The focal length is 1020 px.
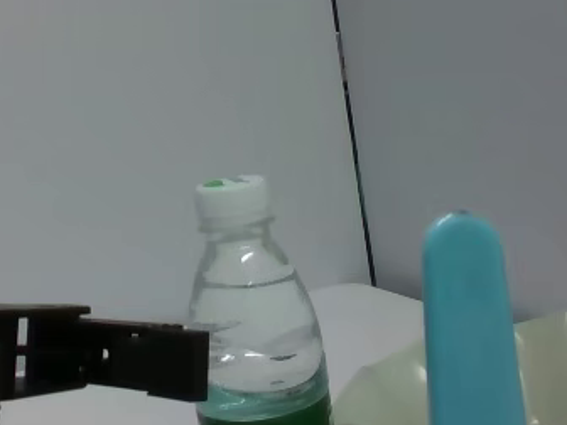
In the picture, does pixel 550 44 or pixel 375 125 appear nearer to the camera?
pixel 550 44

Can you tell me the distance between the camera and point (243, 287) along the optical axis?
17.07 inches

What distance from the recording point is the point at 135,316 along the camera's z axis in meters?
0.883

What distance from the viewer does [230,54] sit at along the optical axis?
884 mm

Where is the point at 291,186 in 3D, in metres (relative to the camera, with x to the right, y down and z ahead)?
(0.007, -0.024, 0.925)

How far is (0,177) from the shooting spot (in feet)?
2.687

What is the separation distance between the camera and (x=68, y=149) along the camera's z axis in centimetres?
83.8

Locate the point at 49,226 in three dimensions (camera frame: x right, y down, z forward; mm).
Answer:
(-193, 12, 841)

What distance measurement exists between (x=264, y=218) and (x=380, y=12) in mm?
464

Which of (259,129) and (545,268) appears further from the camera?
(259,129)

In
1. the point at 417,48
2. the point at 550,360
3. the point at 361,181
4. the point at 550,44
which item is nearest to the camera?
the point at 550,360

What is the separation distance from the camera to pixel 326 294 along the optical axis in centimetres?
92.3

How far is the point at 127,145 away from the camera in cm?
85.8

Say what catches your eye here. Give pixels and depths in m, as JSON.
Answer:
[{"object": "bottle", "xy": [262, 392], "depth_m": 0.429}]

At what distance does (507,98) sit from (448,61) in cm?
7.1

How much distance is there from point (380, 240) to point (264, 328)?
0.525m

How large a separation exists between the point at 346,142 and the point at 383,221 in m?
0.080

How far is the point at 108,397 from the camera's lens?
73.8 centimetres
